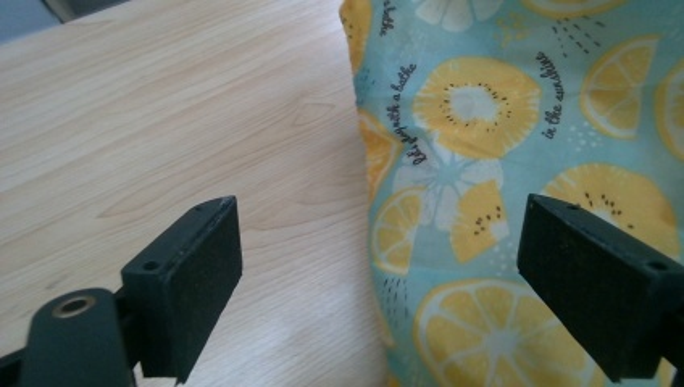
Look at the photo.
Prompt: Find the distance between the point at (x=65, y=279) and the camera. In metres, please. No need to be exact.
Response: Roughly 0.18m.

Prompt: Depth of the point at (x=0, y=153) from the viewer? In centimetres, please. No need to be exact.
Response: Maybe 22cm.

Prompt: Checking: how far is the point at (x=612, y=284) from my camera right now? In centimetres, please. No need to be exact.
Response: The point at (x=612, y=284) sits about 7cm away.

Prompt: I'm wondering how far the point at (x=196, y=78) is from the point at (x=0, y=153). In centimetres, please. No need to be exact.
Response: 13cm or so.

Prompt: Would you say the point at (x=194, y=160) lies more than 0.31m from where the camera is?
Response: no

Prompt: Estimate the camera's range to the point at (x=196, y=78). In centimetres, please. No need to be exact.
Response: Maybe 25cm.

